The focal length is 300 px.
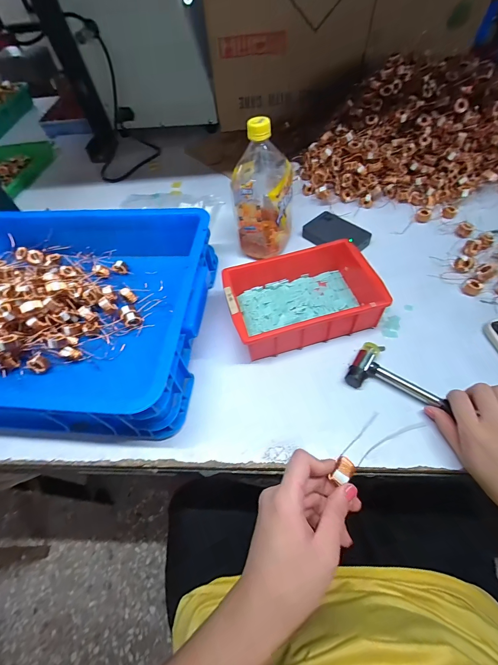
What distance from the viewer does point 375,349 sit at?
15.00 inches

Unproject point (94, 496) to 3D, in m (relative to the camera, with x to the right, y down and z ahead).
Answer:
(-0.432, 0.453, 0.863)

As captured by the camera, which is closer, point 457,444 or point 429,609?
point 457,444

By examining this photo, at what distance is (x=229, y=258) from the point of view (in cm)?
60.2

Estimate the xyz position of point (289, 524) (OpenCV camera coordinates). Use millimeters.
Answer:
(31, 144, 234)

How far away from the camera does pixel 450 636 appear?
33.8 cm

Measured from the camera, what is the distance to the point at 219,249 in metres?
0.606

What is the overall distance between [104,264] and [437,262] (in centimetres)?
55.1

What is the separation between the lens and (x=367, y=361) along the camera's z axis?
37.3 cm

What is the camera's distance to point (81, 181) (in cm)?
71.2

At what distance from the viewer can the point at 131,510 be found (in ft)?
3.195

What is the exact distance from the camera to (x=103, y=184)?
70.4 centimetres

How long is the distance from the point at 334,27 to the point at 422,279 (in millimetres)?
584

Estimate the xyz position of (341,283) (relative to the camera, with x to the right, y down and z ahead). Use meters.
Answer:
(0.145, -0.079, 0.463)

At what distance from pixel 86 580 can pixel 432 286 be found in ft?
3.788

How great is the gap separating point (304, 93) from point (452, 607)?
96.5 cm

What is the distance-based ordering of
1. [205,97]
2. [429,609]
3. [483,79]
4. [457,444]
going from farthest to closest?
[205,97], [483,79], [429,609], [457,444]

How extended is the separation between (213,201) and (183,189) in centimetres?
11.6

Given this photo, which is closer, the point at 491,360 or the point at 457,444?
the point at 457,444

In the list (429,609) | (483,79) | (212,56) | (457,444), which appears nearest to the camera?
(457,444)

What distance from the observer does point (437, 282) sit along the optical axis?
45.7 centimetres

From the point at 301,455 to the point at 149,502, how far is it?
911 millimetres

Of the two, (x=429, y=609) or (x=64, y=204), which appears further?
(x=64, y=204)
